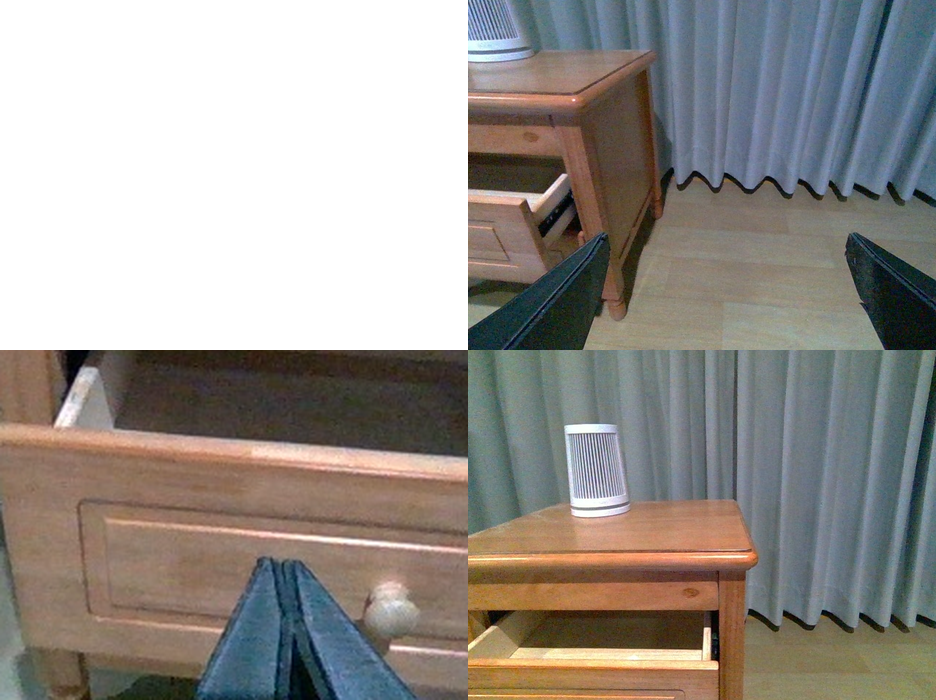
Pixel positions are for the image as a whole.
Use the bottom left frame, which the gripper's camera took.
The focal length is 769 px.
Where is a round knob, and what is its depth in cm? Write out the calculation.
Location: (392, 614)
Opposite edges: (374, 589), (401, 636)
Span in pixels = √((401 − 374)² + (636 − 589)²) = 54 px
True span ≈ 2.3 cm
Distance from the camera = focal length × true span / span in pixels = 769 × 2.3 / 54 = 32.8 cm
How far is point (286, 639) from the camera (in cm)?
8.2
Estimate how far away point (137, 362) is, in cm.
58.9
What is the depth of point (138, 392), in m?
0.559
